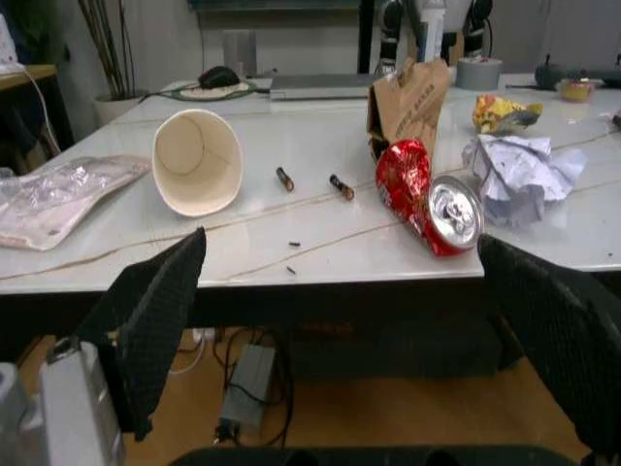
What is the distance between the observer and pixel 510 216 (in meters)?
0.304

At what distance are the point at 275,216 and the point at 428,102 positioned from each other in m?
0.297

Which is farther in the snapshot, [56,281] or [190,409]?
[190,409]

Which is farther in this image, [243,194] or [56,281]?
[243,194]

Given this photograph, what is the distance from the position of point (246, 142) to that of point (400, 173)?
27.1 centimetres

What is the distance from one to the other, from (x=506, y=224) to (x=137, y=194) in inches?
16.03

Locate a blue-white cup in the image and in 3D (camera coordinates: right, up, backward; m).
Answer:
[199,161], at (-0.122, 0.059, -0.351)

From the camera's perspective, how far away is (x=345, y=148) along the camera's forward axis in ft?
1.569

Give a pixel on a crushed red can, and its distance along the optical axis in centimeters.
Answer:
[427,200], 27.1 centimeters

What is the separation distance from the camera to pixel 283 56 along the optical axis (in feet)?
7.984

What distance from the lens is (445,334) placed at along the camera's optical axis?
1.150 metres

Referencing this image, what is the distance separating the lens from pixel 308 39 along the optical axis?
240.1 centimetres

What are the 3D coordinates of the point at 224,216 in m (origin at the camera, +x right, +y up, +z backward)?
(-0.088, 0.012, -0.331)

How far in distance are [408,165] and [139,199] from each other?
30.4cm

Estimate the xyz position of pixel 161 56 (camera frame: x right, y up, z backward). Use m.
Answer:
(-1.117, 0.997, -2.378)

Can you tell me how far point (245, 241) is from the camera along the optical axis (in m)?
0.298

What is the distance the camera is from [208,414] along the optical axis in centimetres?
105.8

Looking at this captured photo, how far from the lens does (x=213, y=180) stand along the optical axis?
1.206 feet

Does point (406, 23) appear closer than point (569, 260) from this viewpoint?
No
